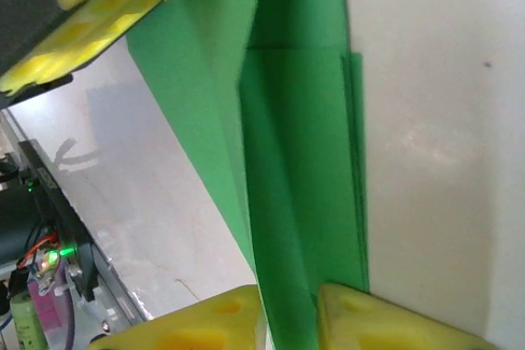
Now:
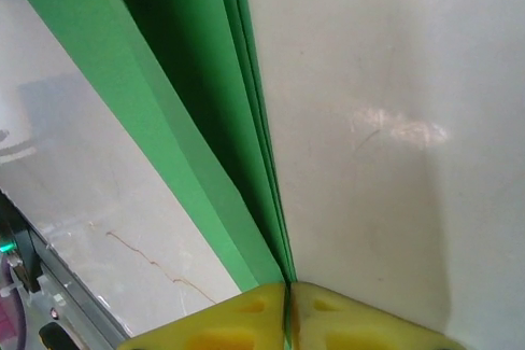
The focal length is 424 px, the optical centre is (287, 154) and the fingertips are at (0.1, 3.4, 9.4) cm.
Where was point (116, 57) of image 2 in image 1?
[203, 121]
